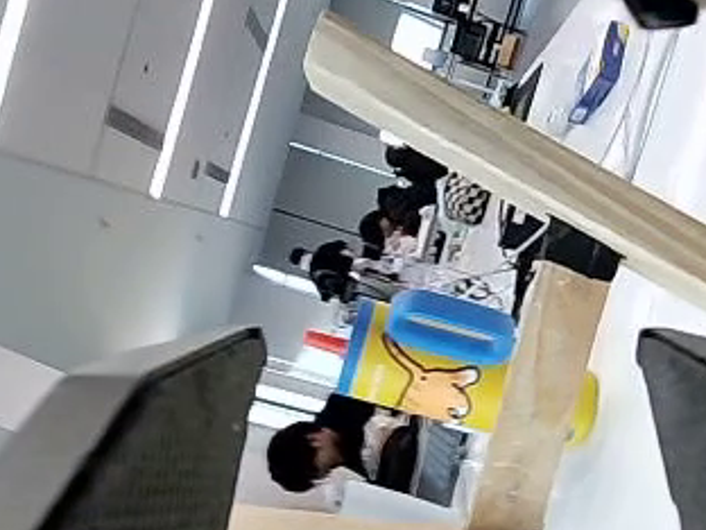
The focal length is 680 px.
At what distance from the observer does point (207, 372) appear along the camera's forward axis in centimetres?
8.3

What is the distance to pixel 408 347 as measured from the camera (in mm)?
532

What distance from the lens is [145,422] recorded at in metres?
0.069

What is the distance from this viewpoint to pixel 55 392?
7.2 centimetres

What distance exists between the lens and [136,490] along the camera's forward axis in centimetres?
6.7

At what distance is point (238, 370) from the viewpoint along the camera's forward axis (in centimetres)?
9.2

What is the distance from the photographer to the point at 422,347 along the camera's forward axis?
53.2cm

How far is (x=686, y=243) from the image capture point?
0.502 feet
